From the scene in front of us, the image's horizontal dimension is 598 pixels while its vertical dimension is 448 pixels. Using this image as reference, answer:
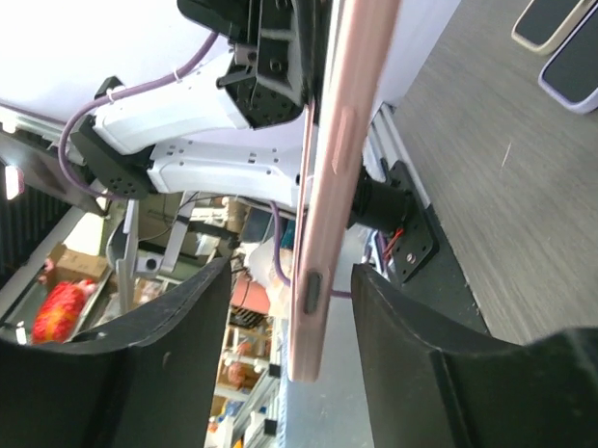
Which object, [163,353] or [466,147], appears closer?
[163,353]

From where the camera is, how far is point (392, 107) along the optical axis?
0.728 meters

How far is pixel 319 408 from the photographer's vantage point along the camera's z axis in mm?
566

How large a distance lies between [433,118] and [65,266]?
4029mm

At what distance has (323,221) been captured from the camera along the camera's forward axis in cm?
11.4

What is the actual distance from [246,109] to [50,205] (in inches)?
170.79

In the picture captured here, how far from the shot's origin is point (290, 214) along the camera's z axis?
77.0 centimetres

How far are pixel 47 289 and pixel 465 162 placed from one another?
4.175 metres

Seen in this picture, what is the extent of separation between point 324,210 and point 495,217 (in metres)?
0.292

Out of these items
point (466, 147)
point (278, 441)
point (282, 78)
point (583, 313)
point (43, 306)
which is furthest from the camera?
point (43, 306)

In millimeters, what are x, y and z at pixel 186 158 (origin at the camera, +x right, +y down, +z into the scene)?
(-137, -80, 458)

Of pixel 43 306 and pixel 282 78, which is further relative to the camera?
pixel 43 306

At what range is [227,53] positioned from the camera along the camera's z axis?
0.343 metres

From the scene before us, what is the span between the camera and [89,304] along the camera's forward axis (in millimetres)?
3388

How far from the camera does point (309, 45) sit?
14.7cm

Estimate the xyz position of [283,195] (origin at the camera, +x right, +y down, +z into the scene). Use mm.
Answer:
(-19, -35, 460)

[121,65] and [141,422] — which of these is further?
[121,65]

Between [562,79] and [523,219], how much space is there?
4.62 inches

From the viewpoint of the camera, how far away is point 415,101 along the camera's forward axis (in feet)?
1.950

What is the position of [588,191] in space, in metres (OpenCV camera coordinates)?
(0.206, -0.023, 0.267)

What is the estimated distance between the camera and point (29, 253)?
12.347ft

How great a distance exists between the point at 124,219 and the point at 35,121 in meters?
0.309

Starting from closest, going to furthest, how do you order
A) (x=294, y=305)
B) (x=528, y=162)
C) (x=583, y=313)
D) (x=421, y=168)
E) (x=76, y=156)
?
(x=294, y=305)
(x=583, y=313)
(x=528, y=162)
(x=421, y=168)
(x=76, y=156)
